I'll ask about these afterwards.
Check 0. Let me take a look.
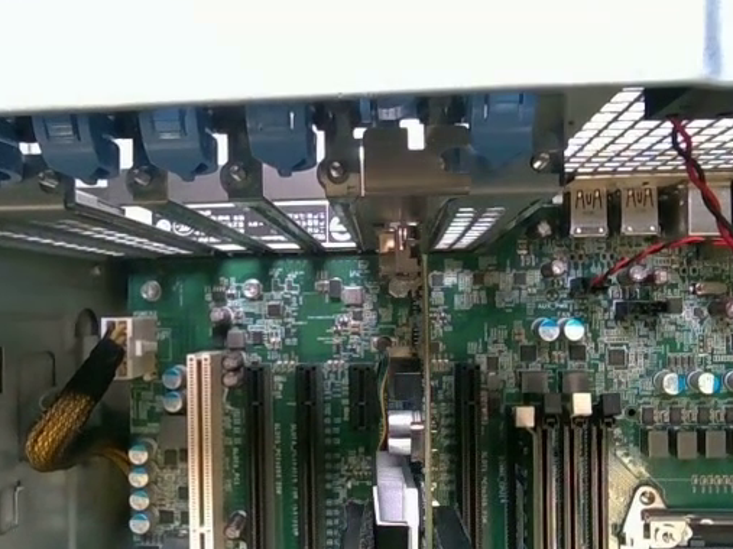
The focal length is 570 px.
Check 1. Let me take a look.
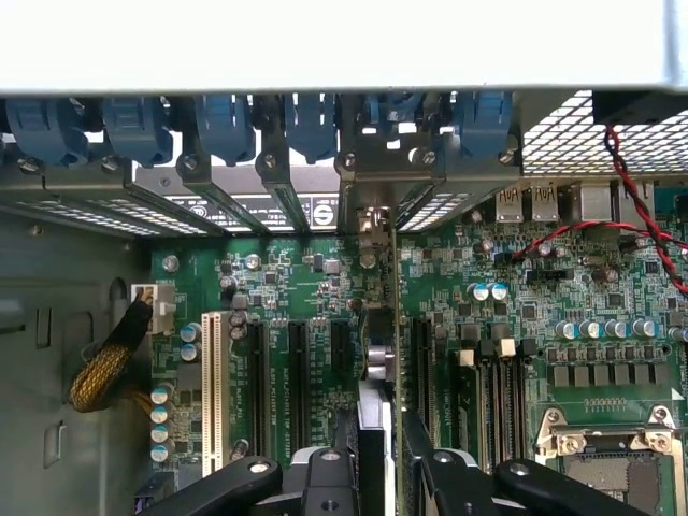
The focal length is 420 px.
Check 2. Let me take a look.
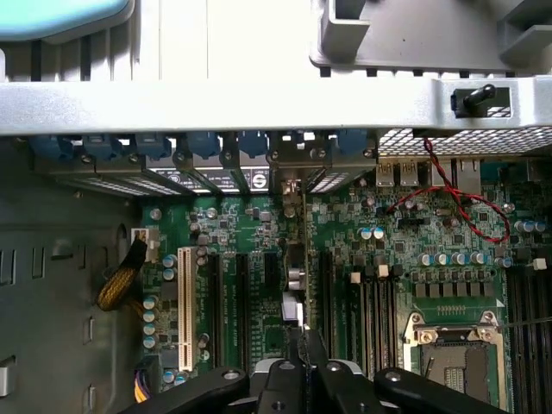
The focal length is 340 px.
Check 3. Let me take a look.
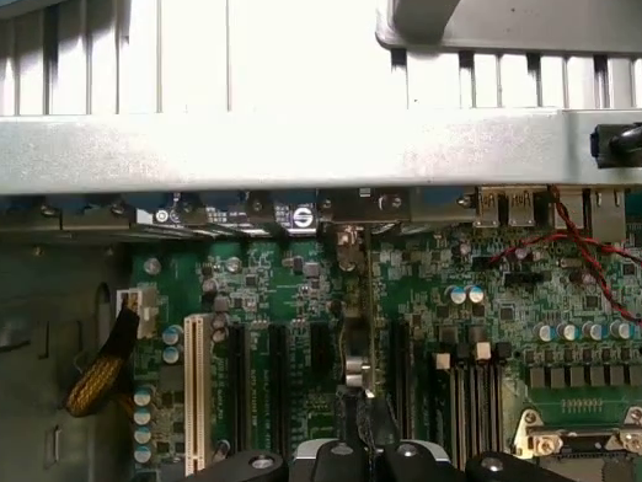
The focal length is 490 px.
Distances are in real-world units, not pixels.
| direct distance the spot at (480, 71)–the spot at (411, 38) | 2 inches |
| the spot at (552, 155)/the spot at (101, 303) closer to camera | the spot at (552, 155) |
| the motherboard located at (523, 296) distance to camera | 10 inches |
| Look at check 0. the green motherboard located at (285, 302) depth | 9 inches |
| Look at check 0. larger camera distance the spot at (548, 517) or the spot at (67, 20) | the spot at (548, 517) |
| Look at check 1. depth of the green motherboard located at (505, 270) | 9 inches |
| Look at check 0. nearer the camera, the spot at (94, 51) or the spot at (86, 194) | the spot at (94, 51) |
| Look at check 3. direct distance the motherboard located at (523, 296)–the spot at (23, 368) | 9 inches |
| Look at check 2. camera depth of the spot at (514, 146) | 8 inches |
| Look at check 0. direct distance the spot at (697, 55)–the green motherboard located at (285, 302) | 7 inches |
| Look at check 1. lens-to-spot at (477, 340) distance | 8 inches |
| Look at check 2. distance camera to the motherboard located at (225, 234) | 10 inches |
